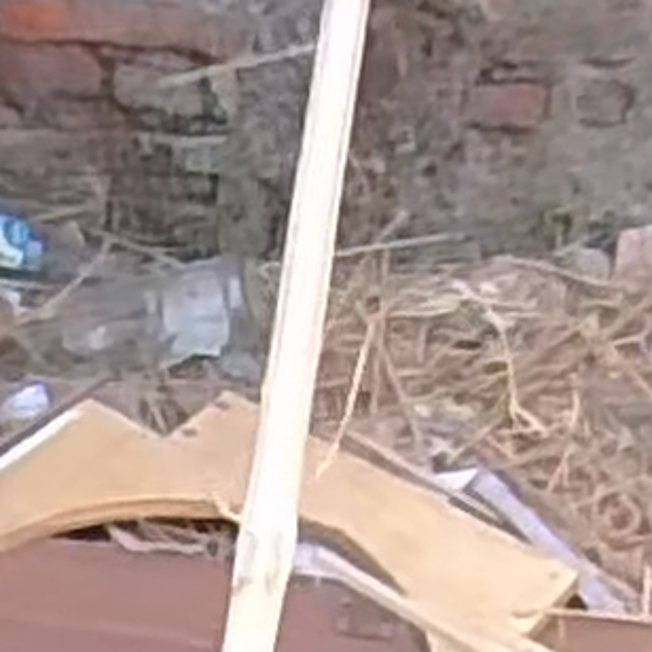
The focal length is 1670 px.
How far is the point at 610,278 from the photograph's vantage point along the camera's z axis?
1459 millimetres

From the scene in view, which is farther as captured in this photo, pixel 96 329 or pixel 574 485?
pixel 96 329

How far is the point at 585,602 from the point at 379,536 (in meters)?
0.145

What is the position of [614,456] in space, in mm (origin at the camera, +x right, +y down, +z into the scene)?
(216, 98, 1259)

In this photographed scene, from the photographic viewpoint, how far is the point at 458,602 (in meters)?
1.083

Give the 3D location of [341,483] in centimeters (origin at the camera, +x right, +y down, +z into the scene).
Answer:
(1.1, 11.2, 118.0)

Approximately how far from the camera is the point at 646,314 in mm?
1422

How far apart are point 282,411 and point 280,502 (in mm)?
28

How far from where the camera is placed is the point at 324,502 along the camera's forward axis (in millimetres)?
1168

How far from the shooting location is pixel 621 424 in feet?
4.244

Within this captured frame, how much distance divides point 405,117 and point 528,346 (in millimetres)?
220

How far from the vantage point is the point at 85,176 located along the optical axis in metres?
1.448

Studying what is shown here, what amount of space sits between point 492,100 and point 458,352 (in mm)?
227

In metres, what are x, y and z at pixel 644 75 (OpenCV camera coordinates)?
(0.264, -0.207, 1.431)

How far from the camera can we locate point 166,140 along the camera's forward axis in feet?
4.689

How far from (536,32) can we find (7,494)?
59.0 cm

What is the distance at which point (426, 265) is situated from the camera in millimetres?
1483

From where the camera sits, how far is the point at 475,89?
1.425 meters

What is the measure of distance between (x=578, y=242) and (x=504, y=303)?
0.115m
